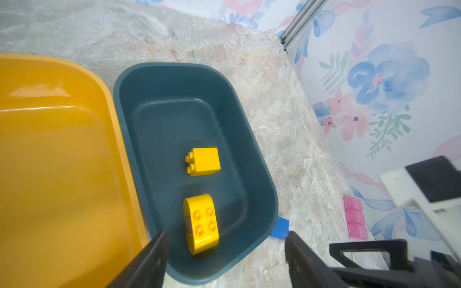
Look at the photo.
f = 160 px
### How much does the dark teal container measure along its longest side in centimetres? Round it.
24

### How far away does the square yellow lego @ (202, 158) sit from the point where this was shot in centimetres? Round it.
23

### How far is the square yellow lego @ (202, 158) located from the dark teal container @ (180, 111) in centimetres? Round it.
9

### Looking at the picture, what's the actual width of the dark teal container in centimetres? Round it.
16

